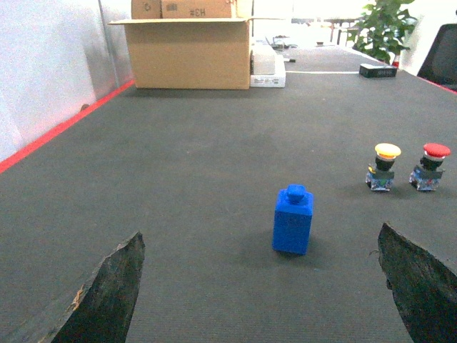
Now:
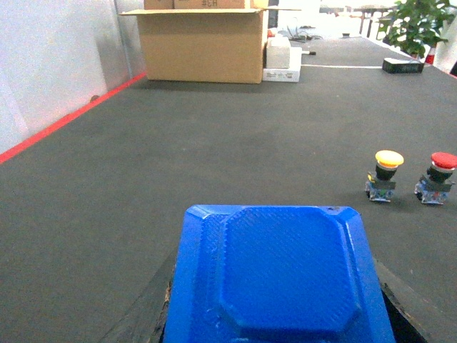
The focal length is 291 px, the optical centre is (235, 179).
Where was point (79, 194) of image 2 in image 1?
[91, 199]
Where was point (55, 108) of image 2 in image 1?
[48, 118]
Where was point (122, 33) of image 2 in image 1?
[109, 43]
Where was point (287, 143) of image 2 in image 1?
[285, 143]
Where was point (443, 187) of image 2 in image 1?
[435, 174]
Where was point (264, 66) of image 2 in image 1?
[251, 73]
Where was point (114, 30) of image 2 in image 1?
[101, 39]
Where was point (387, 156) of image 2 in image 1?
[385, 148]
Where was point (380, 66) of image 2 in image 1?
[357, 71]
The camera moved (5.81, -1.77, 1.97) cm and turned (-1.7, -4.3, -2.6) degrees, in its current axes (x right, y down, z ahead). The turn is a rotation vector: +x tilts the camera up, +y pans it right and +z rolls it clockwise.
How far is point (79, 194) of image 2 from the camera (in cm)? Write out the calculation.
Match in image 1: (91, 199)
Lens distortion: small
With the camera's turn undone = (91, 199) rotated by (1.7, 4.3, 2.6) degrees = (117, 184)
Disparity in x = 117 - 79 = 38 px
Pixels from centre = 117 - 235 = -118 px
Depth = (focal length * move right - pixels from centre * move ahead) / disparity = (291 * 5.81 - (-118) * 1.97) / 38 = (1690.71 - (-232.46)) / 38 = 1923.17 / 38 = 50.6 cm
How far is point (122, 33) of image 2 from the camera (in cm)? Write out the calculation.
Match in image 1: (109, 43)
Lens distortion: small
With the camera's turn undone = (109, 43) rotated by (1.7, 4.3, 2.6) degrees = (139, 31)
Disparity in x = 139 - 122 = 17 px
Pixels from centre = 139 - 235 = -96 px
Depth = (focal length * move right - pixels from centre * move ahead) / disparity = (291 * 5.81 - (-96) * 1.97) / 17 = (1690.71 - (-189.12)) / 17 = 1879.83 / 17 = 110.6 cm
